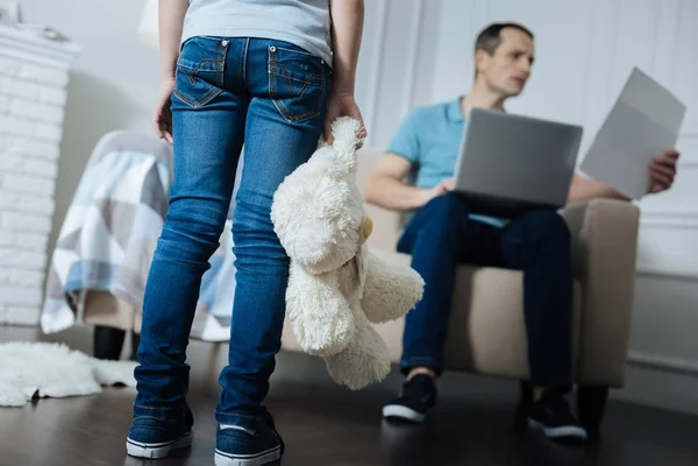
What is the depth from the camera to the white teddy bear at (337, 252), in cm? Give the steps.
Edge pixels: (298, 166), (385, 376)
Physical span parallel to the image plane ≈ 28.3 cm
Span in pixels = √((385 − 298)² + (376 − 166)²) = 227 px
Focal length ≈ 770 px
Distance from the camera = focal length × physical span / span in pixels = 770 × 28.3 / 227 = 96.0 cm
